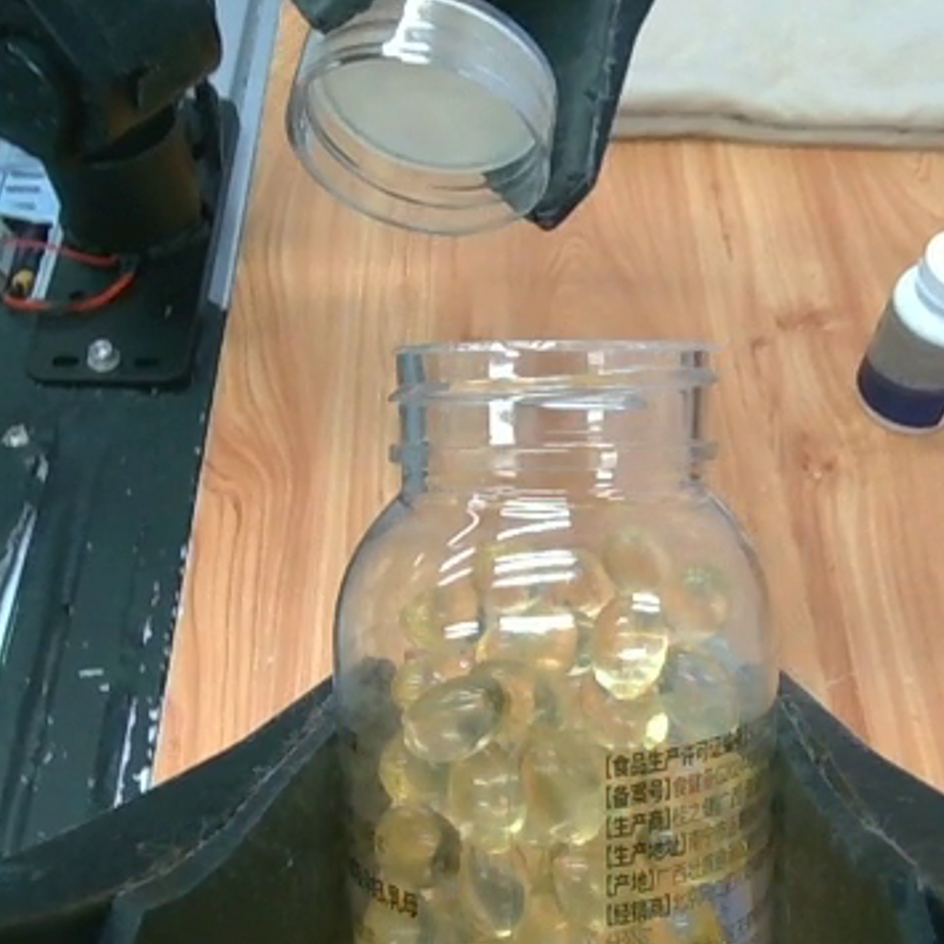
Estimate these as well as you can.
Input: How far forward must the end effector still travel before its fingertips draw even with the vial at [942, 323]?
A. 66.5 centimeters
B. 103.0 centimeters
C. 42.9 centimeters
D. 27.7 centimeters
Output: D.
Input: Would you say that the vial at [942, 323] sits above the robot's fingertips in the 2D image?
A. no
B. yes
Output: B.
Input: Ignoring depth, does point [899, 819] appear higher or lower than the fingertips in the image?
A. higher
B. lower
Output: B.
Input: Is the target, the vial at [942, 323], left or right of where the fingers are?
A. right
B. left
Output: A.
